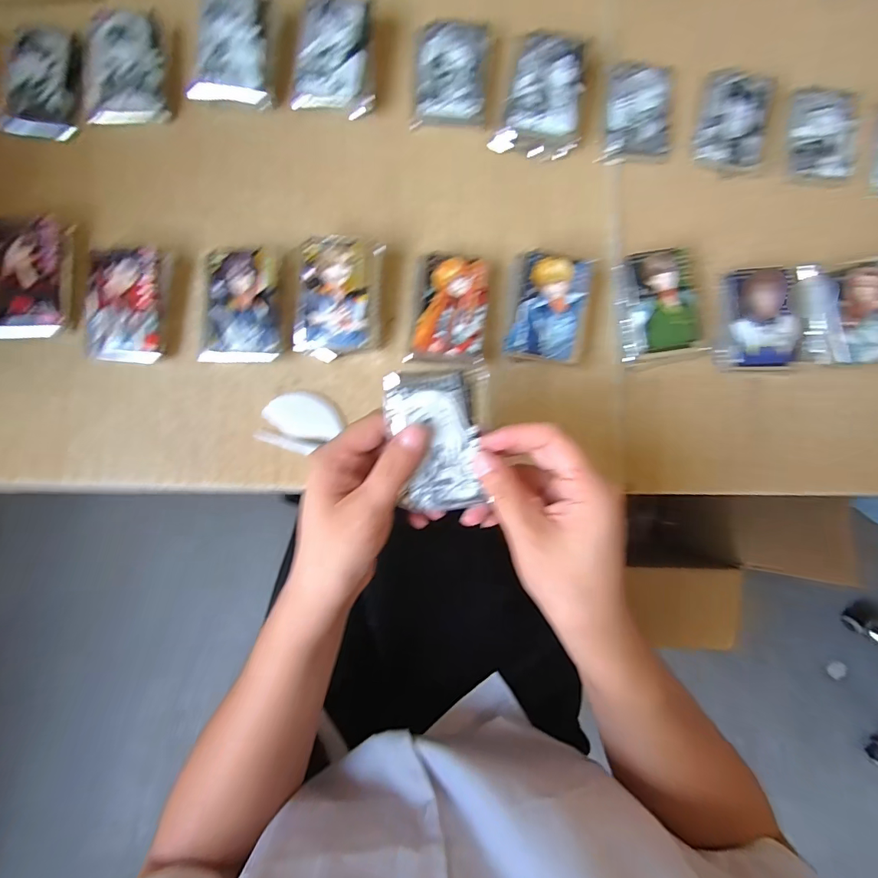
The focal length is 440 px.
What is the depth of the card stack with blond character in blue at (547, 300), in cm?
37.4
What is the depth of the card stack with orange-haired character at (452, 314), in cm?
37.6
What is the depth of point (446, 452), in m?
0.29
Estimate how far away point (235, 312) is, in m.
0.36
